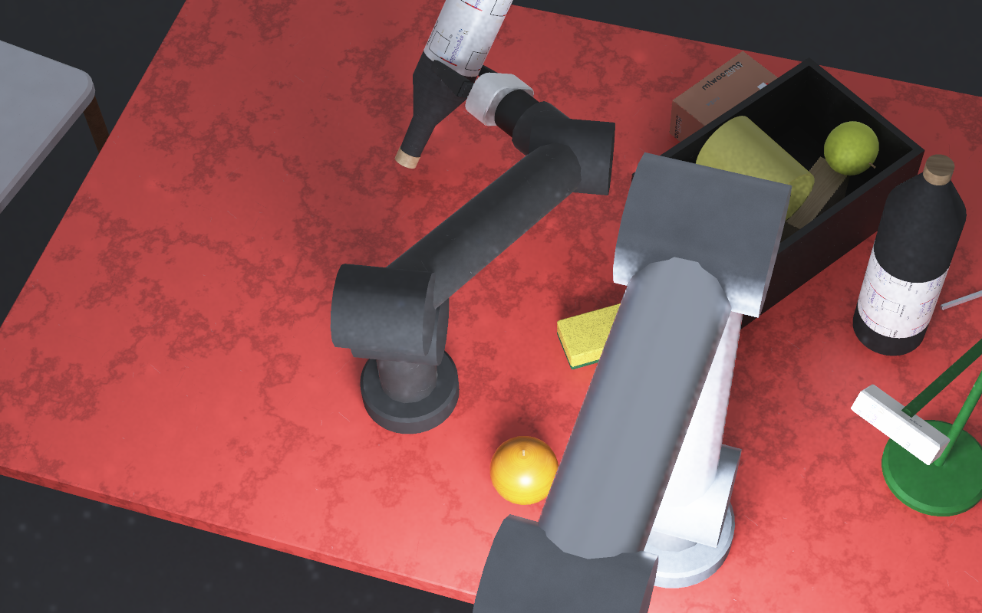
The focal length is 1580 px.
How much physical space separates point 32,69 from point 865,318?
4.961ft

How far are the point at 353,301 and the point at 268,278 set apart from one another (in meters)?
0.408

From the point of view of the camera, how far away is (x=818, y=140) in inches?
82.27

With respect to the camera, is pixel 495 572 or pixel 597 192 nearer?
pixel 495 572

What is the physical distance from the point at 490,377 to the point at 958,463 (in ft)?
1.817

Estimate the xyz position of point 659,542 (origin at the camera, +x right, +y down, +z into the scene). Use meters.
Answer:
(0.184, 0.258, 1.723)

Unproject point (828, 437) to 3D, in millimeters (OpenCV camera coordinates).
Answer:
(396, 153, 1847)

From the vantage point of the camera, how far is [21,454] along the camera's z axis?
1.871 metres

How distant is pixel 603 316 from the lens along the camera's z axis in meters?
1.917

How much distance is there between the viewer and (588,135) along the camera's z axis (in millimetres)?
1858

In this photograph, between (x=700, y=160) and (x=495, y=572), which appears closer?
(x=495, y=572)

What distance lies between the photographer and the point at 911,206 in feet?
5.598

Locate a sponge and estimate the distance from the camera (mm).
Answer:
(585, 336), 1903 mm

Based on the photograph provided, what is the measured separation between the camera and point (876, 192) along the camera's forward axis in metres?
1.921

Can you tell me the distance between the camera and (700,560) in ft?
5.667

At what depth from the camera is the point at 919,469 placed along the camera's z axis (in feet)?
5.904

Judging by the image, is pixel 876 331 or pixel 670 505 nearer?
pixel 670 505

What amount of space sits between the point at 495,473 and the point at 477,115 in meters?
0.455
